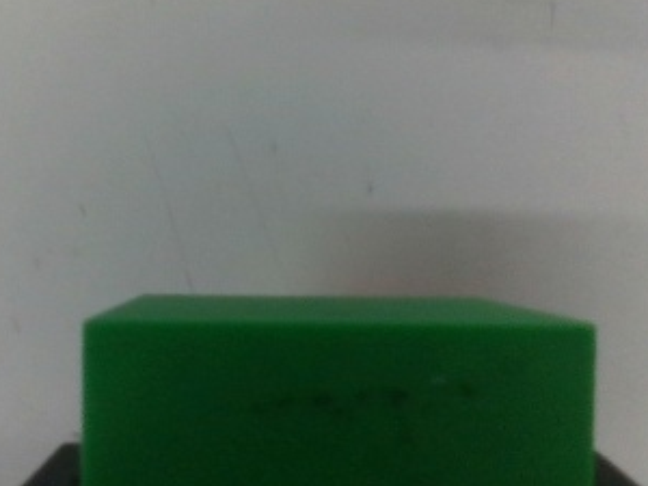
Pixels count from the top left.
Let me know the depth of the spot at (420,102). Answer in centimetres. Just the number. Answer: 27.2
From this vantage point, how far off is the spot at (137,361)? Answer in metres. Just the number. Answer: 0.098
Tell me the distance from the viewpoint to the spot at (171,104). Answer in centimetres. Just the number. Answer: 26.9
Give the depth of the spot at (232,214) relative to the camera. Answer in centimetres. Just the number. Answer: 26.8
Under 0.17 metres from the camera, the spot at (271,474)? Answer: yep
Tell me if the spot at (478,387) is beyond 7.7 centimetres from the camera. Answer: yep
